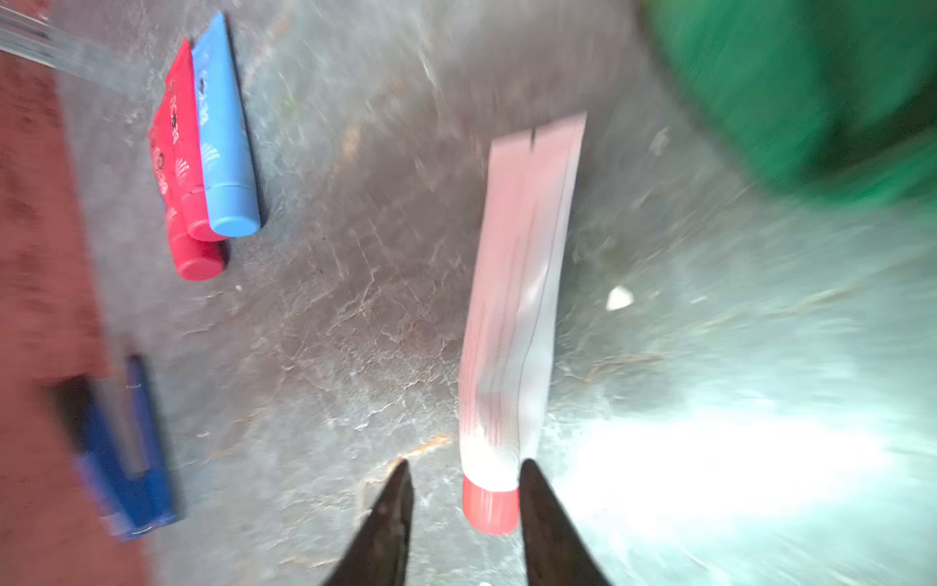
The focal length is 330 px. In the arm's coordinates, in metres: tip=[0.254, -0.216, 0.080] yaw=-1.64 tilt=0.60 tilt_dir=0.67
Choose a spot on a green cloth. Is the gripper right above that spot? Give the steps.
Green cloth: pixel (808, 78)
Going straight down, the gripper lands at: (513, 415)
Error right in the image ≈ 0.095 m
Error up in the image ≈ 0.115 m
Image right, in the arm's axes = (cos(yaw), sin(yaw)) = (cos(-1.64), sin(-1.64)) = (-0.069, -0.998)
Image up, in the arm's axes = (-sin(yaw), cos(yaw)) = (0.998, -0.069)
Move = error right × image right + error up × image up = 0.095 × (-0.069, -0.998) + 0.115 × (0.998, -0.069) = (0.108, -0.103) m
Goal = tip + move = (0.254, -0.216) + (0.108, -0.103) = (0.362, -0.319) m
Distance to move = √(0.108² + (-0.103)²) = 0.149 m
Lined up (within 0.02 m)? 0.149 ≥ 0.02, so no
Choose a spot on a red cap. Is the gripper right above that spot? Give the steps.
Red cap: pixel (492, 509)
Going straight down, the gripper lands at: (513, 415)
Error right in the image ≈ -0.008 m
Error up in the image ≈ -0.038 m
Image right, in the arm's axes = (cos(yaw), sin(yaw)) = (cos(-1.64), sin(-1.64)) = (-0.069, -0.998)
Image up, in the arm's axes = (-sin(yaw), cos(yaw)) = (0.998, -0.069)
Move = error right × image right + error up × image up = -0.008 × (-0.069, -0.998) + (-0.038) × (0.998, -0.069) = (-0.037, 0.011) m
Goal = tip + move = (0.254, -0.216) + (-0.037, 0.011) = (0.217, -0.205) m
Distance to move = √((-0.037)² + 0.011²) = 0.039 m
Lined up (within 0.02 m)? 0.039 ≥ 0.02, so no
